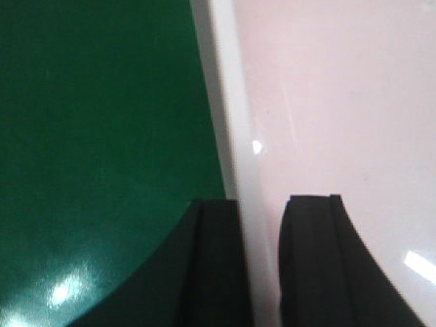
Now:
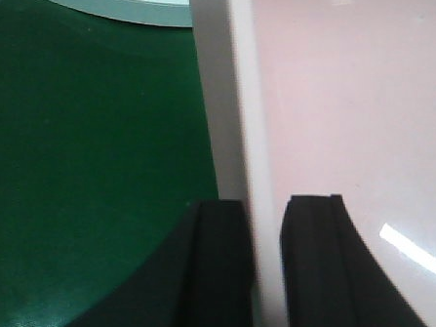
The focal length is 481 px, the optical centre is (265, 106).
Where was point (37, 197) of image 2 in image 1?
[39, 163]
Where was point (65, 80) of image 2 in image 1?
[67, 27]
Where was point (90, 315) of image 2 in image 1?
on the gripper
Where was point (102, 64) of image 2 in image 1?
[109, 8]
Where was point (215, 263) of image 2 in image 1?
on the gripper
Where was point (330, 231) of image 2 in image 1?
on the gripper
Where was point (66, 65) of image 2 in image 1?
[67, 9]
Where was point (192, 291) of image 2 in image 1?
on the gripper
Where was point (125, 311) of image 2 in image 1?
on the gripper
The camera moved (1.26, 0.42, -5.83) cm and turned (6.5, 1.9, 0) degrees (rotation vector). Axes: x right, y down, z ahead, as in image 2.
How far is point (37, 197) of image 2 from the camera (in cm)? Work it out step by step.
Same point in image 1: (39, 163)
Lens distortion: small
Corrected for the turn = (39, 163) rotated by (-6.5, -1.9, 0) degrees = (14, 221)
Disparity in y = 221 − 197 = 24 px
Pixels from centre = 221 − 106 = 115 px
Depth = (focal length × move down − pixels from centre × move ahead) ÷ disparity = (481 × 0.42 − 115 × (-5.83)) ÷ 24 = (202.02 − (-670.45)) ÷ 24 = 872.47 ÷ 24 = 36.4 cm
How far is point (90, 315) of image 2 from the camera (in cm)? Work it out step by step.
Same point in image 1: it moves with the camera, so can't triangulate
Depth by eye ≈ 7.2 cm
